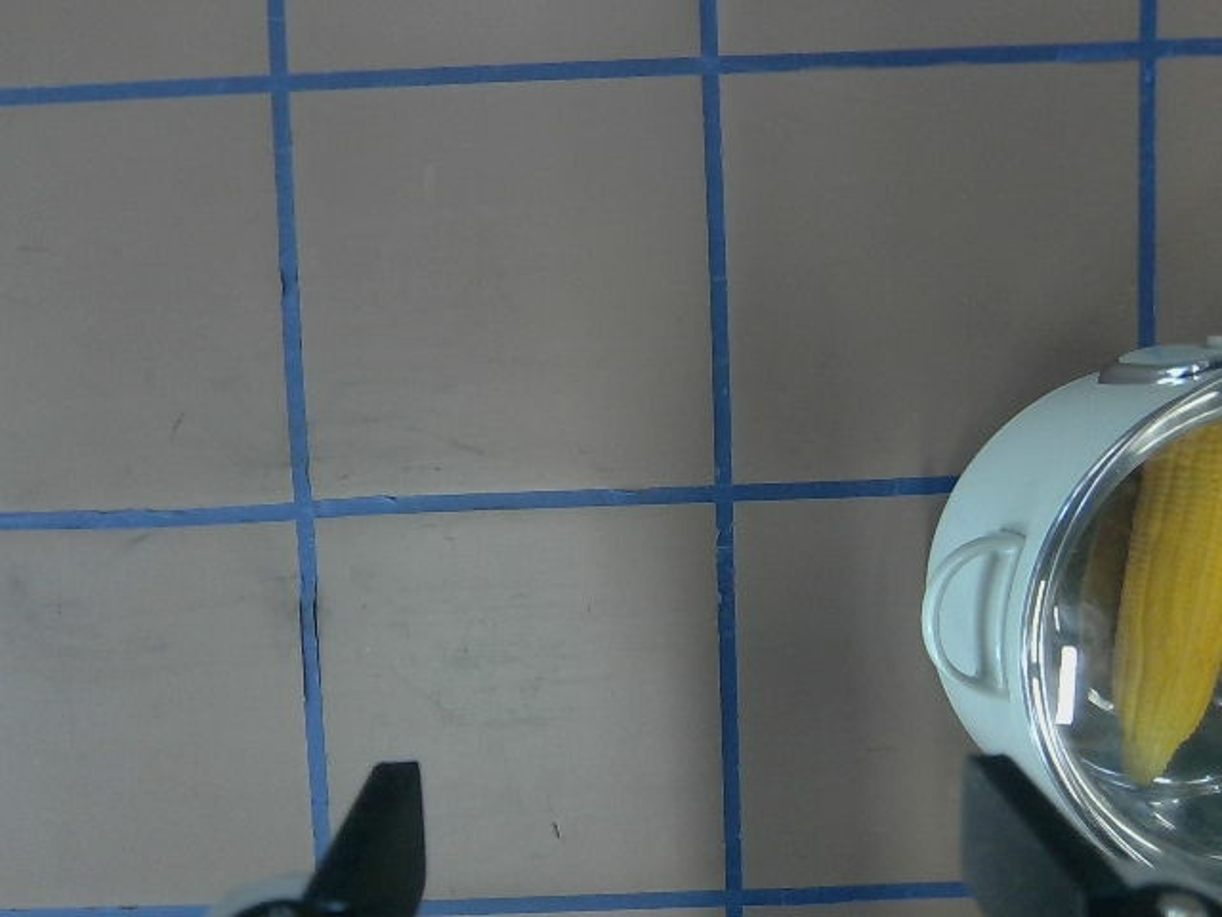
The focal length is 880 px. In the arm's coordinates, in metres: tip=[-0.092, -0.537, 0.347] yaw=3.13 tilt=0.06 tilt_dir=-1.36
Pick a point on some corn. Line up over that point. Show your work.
Corn: at (1169, 629)
Spot straight below the gripper: (647, 533)
Offset right in the picture ≈ 0.250 m
Offset up in the picture ≈ -0.040 m
Picture right, in the arm's axes = (cos(yaw), sin(yaw)) = (cos(3.13), sin(3.13)) = (-1.000, 0.012)
Picture up, in the arm's axes = (-sin(yaw), cos(yaw)) = (-0.012, -1.000)
Move = offset right × picture right + offset up × picture up = 0.250 × (-1.000, 0.012) + (-0.040) × (-0.012, -1.000) = (-0.250, 0.043) m
Target = tip + move = (-0.092, -0.537) + (-0.250, 0.043) = (-0.342, -0.494) m
Distance to move = √((-0.250)² + 0.043²) = 0.254 m
Lined up before moving (within 0.02 m)? 0.254 ≥ 0.02, so no
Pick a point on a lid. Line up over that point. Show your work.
Lid: at (1121, 631)
Spot straight below the gripper: (647, 533)
Offset right in the picture ≈ 0.238 m
Offset up in the picture ≈ -0.045 m
Picture right, in the arm's axes = (cos(yaw), sin(yaw)) = (cos(3.13), sin(3.13)) = (-1.000, 0.012)
Picture up, in the arm's axes = (-sin(yaw), cos(yaw)) = (-0.012, -1.000)
Move = offset right × picture right + offset up × picture up = 0.238 × (-1.000, 0.012) + (-0.045) × (-0.012, -1.000) = (-0.237, 0.048) m
Target = tip + move = (-0.092, -0.537) + (-0.237, 0.048) = (-0.329, -0.489) m
Distance to move = √((-0.237)² + 0.048²) = 0.242 m
Lined up before moving (within 0.02 m)? 0.242 ≥ 0.02, so no
